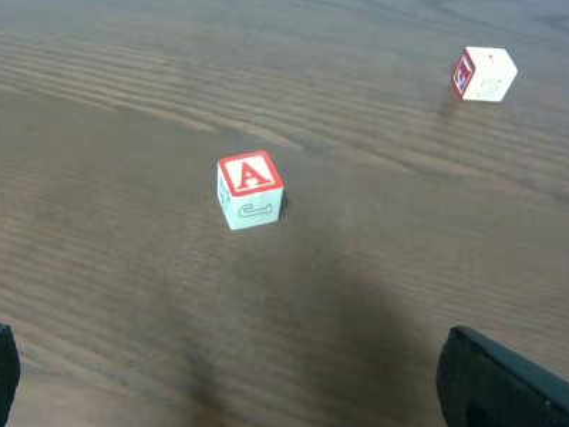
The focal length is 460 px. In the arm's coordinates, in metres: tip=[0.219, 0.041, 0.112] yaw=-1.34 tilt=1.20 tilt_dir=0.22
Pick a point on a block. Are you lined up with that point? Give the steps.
Block: pixel (251, 185)
Going straight down, the gripper lands: below the picture
Error right in the picture ≈ 0.018 m
Error up in the picture ≈ 0.131 m
Picture right, in the arm's axes = (cos(yaw), sin(yaw)) = (cos(-1.34), sin(-1.34)) = (0.229, -0.973)
Picture up, in the arm's axes = (-sin(yaw), cos(yaw)) = (0.973, 0.229)
Move = error right × picture right + error up × picture up = 0.018 × (0.229, -0.973) + 0.131 × (0.973, 0.229) = (0.132, 0.012) m
Goal = tip + move = (0.219, 0.041) + (0.132, 0.012) = (0.351, 0.053) m
Length of the move = √(0.132² + 0.012²) = 0.133 m
Lined up (within 0.02 m)? 0.133 ≥ 0.02, so no
